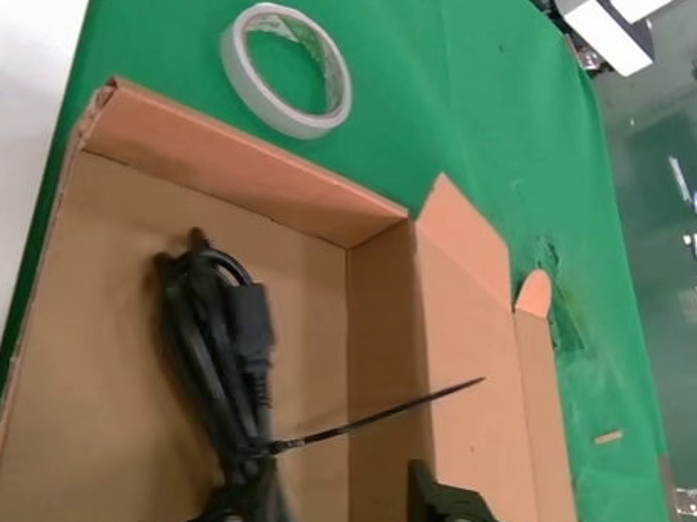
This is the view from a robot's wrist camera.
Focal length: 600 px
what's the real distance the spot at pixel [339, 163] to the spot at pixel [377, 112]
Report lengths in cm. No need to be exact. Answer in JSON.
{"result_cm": 7}
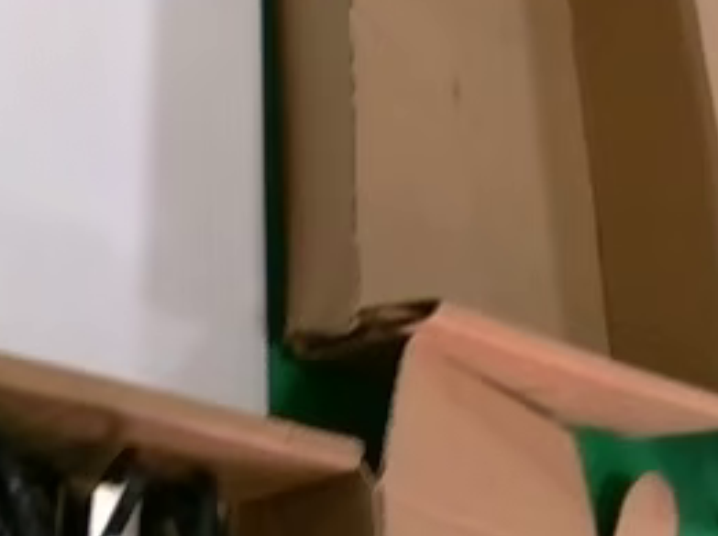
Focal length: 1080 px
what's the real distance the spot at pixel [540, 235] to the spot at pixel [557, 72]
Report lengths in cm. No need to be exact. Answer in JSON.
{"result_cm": 8}
